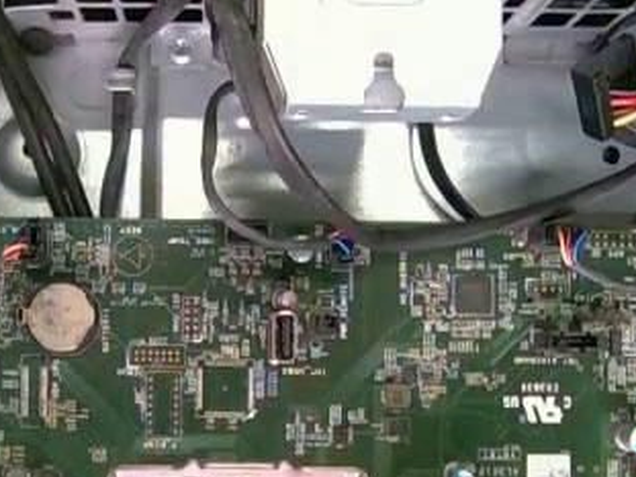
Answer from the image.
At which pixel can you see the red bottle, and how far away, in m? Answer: I don't see the red bottle anywhere in the frame.
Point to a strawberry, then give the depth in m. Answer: This photo doesn't show any strawberry.
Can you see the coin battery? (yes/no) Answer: Yes
